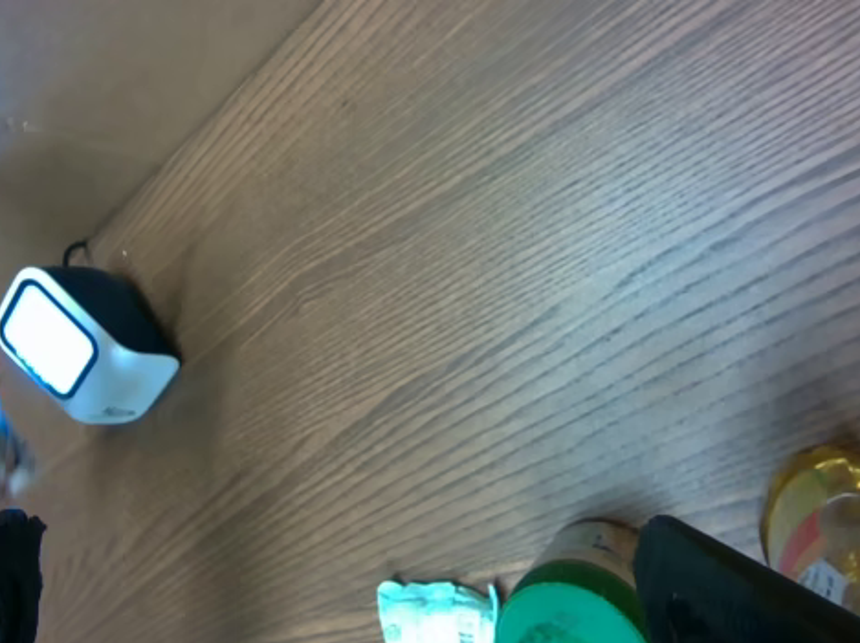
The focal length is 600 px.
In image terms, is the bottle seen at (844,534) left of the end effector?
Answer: no
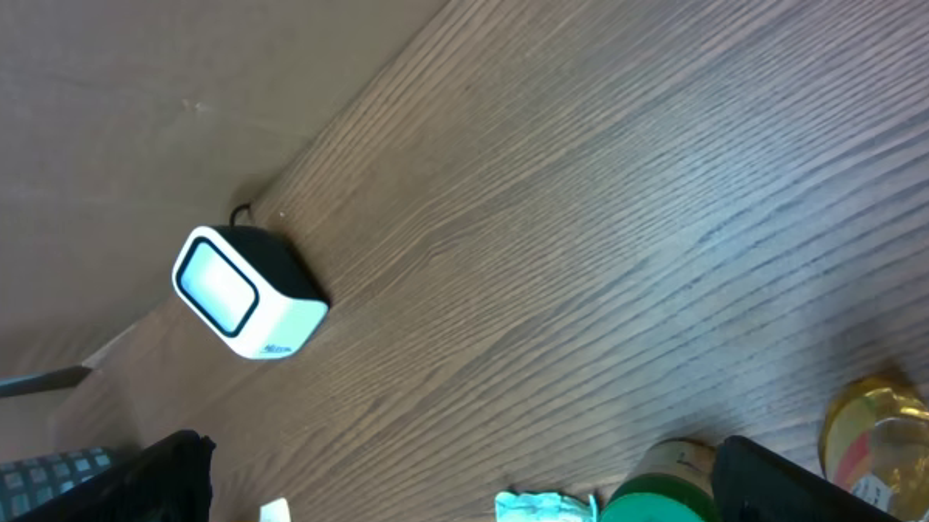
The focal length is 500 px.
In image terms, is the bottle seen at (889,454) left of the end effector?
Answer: no
